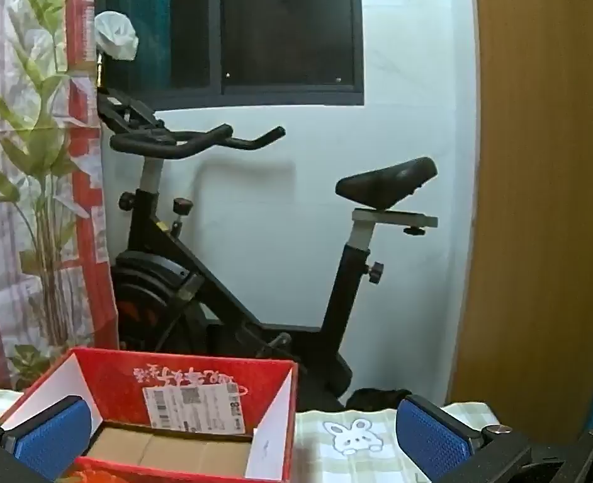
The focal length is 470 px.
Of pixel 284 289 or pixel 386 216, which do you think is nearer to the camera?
pixel 386 216

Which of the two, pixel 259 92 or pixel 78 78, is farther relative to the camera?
pixel 259 92

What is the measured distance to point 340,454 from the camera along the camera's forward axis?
0.589 m

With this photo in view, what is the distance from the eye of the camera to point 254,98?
4.941 feet

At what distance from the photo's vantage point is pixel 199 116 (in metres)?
1.497

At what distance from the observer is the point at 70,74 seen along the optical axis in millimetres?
996

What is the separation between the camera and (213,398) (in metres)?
0.587

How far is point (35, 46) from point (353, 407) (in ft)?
4.447

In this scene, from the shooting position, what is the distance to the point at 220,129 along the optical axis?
964 mm

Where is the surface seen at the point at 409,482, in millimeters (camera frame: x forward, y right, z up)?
(523, 149, -295)

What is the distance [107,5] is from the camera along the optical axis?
1.669 metres

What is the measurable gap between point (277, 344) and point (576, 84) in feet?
2.680

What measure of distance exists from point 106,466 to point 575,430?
0.834 meters

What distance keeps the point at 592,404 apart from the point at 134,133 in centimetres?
117.8

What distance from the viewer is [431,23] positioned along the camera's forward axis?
1254mm

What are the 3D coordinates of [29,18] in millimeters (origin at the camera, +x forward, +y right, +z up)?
(845, -573, 518)

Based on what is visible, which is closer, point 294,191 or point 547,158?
point 547,158

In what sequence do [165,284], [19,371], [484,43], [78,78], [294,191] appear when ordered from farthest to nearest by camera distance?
1. [294,191]
2. [165,284]
3. [78,78]
4. [19,371]
5. [484,43]

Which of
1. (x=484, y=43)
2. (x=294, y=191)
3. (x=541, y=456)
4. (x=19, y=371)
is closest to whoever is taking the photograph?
(x=541, y=456)

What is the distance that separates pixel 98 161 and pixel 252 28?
75.2 cm

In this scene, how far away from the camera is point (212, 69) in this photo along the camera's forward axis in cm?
156.5

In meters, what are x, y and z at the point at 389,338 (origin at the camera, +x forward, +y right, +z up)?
(1.465, 0.300, -0.303)

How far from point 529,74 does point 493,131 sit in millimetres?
119
